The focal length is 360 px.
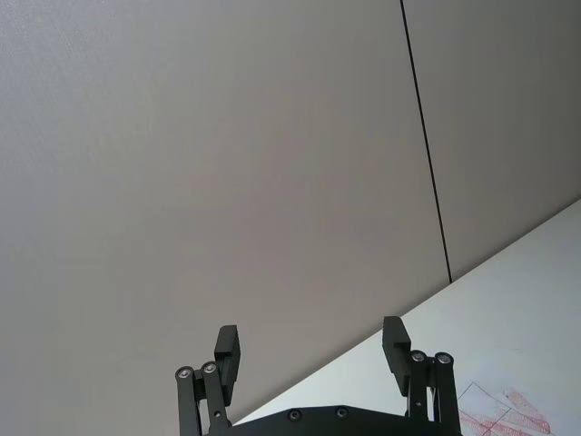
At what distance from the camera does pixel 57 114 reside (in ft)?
0.922

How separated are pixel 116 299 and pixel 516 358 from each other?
1.303ft

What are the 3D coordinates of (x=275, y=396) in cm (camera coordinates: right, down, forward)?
(-1.9, 20.6, 39.9)

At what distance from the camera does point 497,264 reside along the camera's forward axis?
1.692 ft

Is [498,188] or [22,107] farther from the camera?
[498,188]

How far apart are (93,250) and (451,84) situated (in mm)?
458

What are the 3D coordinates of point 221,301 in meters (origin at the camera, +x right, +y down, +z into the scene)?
(-0.071, 0.090, 0.363)

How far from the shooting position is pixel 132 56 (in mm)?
299

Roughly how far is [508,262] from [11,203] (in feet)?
1.935

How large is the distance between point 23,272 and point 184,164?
0.156 meters

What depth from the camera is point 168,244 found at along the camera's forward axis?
0.333 meters

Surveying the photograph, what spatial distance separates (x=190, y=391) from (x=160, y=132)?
233 mm

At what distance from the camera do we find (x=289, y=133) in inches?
14.70

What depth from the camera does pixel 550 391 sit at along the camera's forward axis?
32.4 centimetres

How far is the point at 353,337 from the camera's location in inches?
17.47

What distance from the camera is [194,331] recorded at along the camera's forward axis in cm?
35.4

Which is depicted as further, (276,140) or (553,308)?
(553,308)

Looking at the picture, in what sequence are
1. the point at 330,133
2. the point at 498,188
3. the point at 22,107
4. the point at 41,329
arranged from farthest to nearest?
the point at 498,188 > the point at 330,133 > the point at 41,329 > the point at 22,107

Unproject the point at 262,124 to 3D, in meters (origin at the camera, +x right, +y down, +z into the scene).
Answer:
(-0.029, -0.088, 0.359)

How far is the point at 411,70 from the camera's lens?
43.5 cm

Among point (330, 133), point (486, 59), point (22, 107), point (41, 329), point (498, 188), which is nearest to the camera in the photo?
point (22, 107)

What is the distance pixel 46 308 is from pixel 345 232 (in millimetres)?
301

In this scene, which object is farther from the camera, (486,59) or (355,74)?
(486,59)
